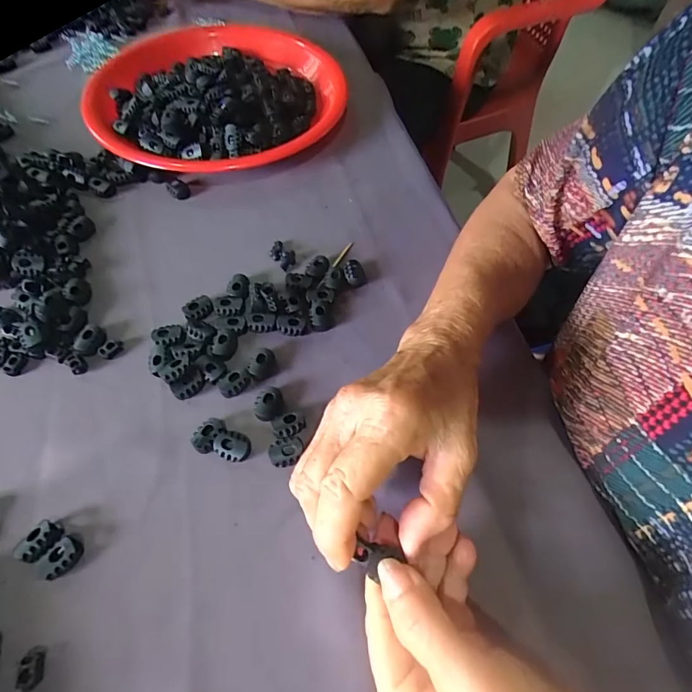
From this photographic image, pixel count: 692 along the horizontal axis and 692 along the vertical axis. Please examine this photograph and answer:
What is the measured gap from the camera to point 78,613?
0.228 m

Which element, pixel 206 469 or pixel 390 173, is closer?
pixel 206 469

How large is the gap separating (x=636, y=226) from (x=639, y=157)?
3.5 cm

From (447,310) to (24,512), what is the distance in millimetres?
275

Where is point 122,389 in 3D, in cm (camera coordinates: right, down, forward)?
(-15.2, 3.0, 29.4)

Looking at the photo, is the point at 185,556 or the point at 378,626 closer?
the point at 378,626

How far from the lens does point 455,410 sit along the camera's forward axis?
0.681 ft

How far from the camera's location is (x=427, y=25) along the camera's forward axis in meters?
0.638

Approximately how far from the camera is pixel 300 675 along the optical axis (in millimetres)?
218

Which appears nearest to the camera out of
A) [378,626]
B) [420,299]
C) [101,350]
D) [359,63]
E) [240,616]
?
[378,626]

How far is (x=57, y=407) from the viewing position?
28.4cm

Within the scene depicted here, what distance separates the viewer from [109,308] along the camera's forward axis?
33.4 centimetres

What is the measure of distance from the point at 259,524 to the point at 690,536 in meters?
0.222

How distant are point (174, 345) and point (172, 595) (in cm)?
15.5

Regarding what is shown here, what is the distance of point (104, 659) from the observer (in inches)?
8.59

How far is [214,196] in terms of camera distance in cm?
39.0

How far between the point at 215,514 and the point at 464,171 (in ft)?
3.726

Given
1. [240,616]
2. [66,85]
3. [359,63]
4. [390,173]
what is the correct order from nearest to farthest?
[240,616], [390,173], [66,85], [359,63]

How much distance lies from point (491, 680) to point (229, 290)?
0.277 metres

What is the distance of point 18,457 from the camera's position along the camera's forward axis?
0.877 feet

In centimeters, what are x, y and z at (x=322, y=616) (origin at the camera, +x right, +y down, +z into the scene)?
(-1.2, 14.4, 23.0)

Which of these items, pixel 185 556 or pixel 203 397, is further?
pixel 203 397

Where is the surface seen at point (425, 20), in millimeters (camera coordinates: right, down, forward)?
(117, -479, 636)
